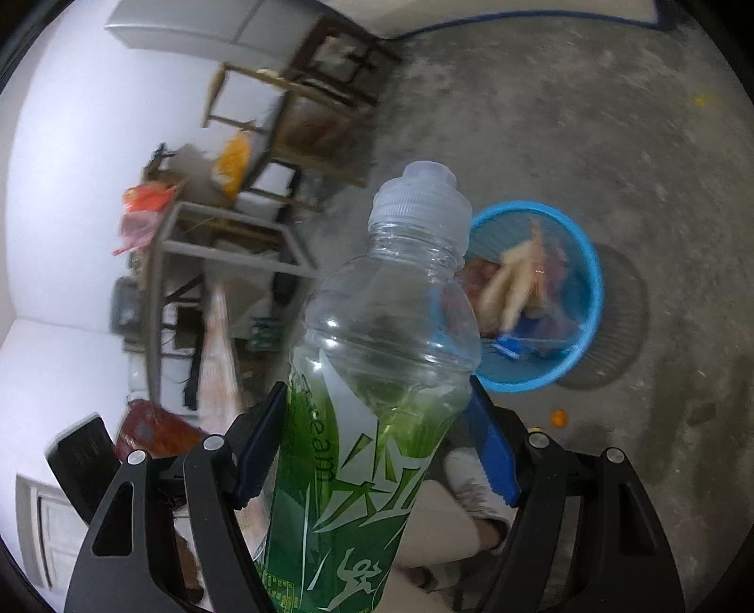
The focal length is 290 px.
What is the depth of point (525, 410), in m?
0.489
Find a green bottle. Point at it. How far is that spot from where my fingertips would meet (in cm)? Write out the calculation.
Where the fingertips would meet: pixel (376, 392), depth ≈ 12.9 cm
Green bottle: pixel (372, 401), depth ≈ 8.2 cm
Ahead = object depth - fingertip depth = 8.2 - 12.9 = -4.7 cm
Right of the fingertips ≈ -0.1 cm
Down from the fingertips ≈ -1.0 cm
Straight-line distance = √(ahead² + right² + down²) = √((-4.7)² + (-0.1)² + (-1.0)²) = 4.8 cm
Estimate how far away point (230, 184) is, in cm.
170.2
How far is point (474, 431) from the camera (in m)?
0.095
